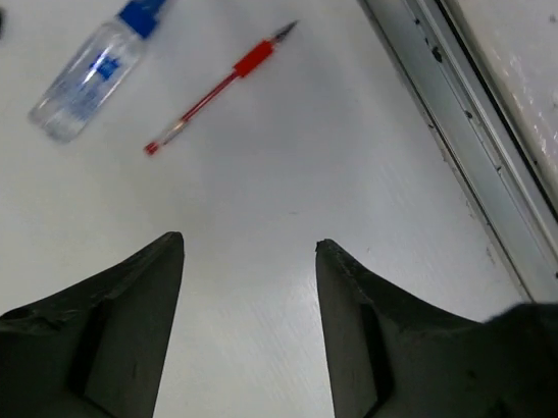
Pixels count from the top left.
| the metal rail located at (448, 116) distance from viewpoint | 11.0 inches |
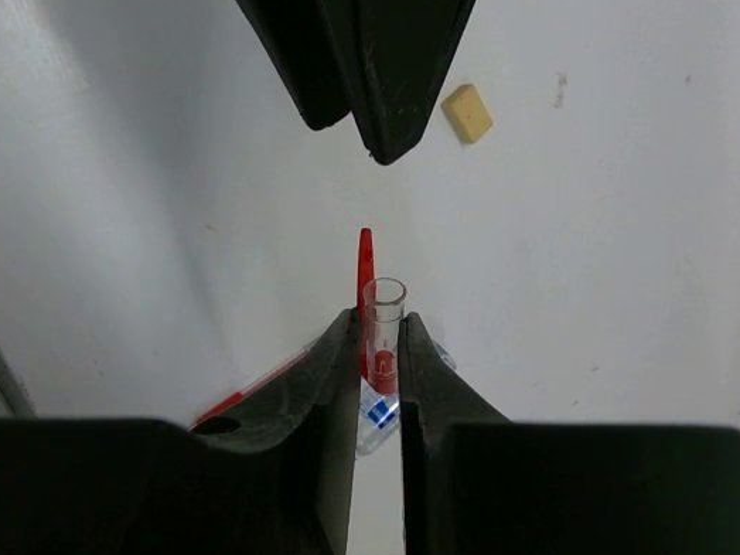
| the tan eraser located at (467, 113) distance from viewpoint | 13.9 inches |
